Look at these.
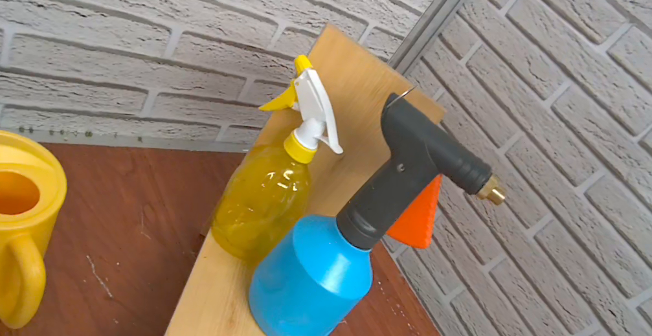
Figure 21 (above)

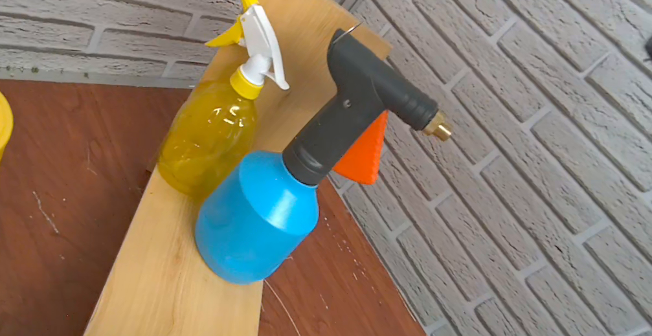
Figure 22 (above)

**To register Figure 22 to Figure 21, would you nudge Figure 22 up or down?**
Down

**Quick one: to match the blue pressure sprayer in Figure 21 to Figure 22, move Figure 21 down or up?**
Up

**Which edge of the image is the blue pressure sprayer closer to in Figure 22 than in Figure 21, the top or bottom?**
Top

